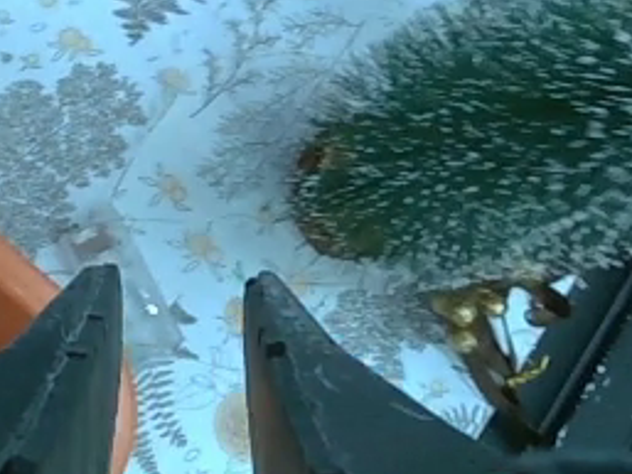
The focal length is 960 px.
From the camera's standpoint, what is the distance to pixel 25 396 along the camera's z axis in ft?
0.30

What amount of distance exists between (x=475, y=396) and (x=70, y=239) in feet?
0.84

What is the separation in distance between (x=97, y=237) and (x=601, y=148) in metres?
0.28

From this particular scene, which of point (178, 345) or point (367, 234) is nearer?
point (367, 234)

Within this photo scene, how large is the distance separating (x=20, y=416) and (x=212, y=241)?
43.6 centimetres

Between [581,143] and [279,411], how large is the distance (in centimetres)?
18.6

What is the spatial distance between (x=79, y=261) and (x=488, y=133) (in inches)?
9.60

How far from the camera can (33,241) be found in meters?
0.48

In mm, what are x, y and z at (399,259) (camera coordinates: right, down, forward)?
(36, 9, 440)

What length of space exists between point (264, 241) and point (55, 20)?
16.7 cm

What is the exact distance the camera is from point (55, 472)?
9.0 centimetres

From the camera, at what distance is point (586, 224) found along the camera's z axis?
30.2 centimetres

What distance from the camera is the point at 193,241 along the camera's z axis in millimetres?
516

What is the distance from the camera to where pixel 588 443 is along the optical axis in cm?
61.0

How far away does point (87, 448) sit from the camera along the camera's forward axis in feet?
0.38

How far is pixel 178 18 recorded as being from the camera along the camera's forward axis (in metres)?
0.53

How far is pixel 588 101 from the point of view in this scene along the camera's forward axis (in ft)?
0.86

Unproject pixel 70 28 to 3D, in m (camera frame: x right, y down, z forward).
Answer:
(-0.133, -0.113, 0.503)

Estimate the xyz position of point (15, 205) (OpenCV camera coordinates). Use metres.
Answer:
(-0.153, -0.016, 0.476)
